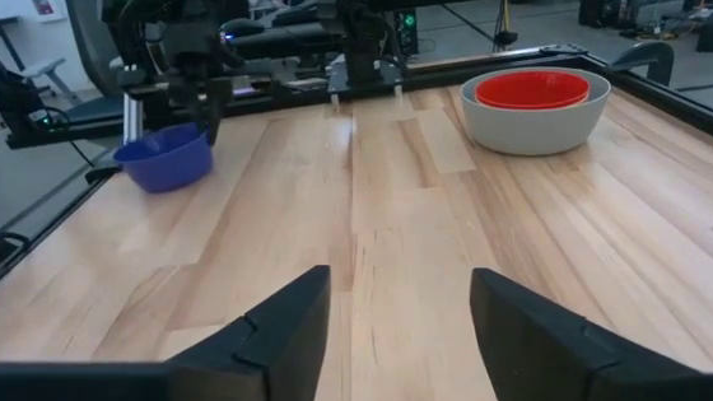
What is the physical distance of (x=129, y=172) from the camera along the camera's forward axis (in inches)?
19.06

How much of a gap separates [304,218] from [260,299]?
11.1cm

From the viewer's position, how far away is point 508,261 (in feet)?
1.02

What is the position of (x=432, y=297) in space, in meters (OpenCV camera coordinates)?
(0.054, 0.069, 0.292)

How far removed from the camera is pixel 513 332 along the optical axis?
0.263 feet

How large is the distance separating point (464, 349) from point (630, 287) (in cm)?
12.8

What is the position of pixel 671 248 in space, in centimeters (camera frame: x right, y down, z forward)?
(23.6, 3.6, 29.8)

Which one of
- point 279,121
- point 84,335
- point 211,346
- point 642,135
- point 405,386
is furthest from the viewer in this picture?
point 279,121

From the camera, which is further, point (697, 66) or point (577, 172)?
point (697, 66)

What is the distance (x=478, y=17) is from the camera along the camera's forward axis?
15.315 ft

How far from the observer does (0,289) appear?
0.37 metres

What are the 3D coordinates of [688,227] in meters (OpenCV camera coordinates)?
(0.262, 0.021, 0.314)

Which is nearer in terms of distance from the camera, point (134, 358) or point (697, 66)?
point (134, 358)

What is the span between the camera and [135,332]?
30.2cm

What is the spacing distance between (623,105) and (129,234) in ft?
2.01

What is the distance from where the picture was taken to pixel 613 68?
23.09 inches

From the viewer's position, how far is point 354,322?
282 mm

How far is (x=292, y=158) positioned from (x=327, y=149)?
0.155ft

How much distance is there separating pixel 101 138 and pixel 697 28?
15.636 feet

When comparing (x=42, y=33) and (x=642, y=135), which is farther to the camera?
(x=42, y=33)

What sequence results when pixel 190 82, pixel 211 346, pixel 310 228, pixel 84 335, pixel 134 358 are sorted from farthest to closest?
pixel 190 82
pixel 310 228
pixel 84 335
pixel 134 358
pixel 211 346

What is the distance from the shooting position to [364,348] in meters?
0.26

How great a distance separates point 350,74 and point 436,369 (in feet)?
1.84
